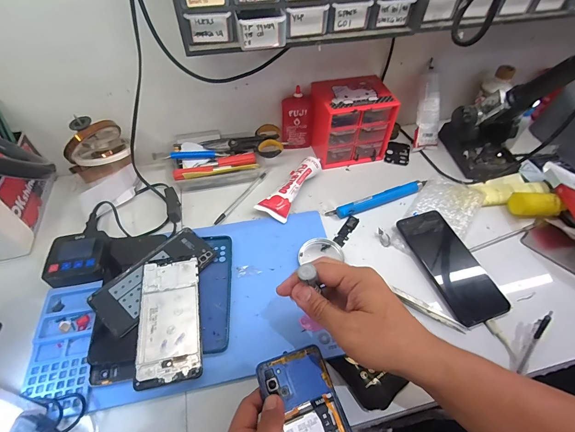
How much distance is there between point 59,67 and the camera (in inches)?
18.05

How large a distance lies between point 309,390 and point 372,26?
427 millimetres

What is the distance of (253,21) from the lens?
1.050 ft

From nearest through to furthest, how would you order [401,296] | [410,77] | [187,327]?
[187,327] < [401,296] < [410,77]

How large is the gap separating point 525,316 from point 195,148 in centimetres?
55.7

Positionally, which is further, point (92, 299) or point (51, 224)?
point (51, 224)

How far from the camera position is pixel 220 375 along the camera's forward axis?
1.119 feet

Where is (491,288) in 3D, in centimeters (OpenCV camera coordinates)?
(27.8, 9.8, 41.3)

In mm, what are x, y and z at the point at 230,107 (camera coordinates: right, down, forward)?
(-101, -193, 537)

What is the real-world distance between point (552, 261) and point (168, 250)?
55.9cm

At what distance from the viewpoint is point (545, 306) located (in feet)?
1.32

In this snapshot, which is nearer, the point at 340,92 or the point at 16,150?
the point at 16,150

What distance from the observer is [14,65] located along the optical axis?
44.7 cm

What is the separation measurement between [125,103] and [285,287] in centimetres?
40.4

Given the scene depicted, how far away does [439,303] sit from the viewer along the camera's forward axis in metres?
0.40

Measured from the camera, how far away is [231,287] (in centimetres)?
40.7

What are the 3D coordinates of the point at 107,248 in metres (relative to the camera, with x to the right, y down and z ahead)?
(-0.246, 0.044, 0.415)

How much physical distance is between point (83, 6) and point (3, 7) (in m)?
0.10

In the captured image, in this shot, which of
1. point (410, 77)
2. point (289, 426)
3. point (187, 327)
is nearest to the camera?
point (289, 426)

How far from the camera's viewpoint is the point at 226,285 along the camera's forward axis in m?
0.41

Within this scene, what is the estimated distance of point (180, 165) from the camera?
54.2cm

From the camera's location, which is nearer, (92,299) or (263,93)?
(92,299)

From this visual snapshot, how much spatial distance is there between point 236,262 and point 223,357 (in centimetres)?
12.6
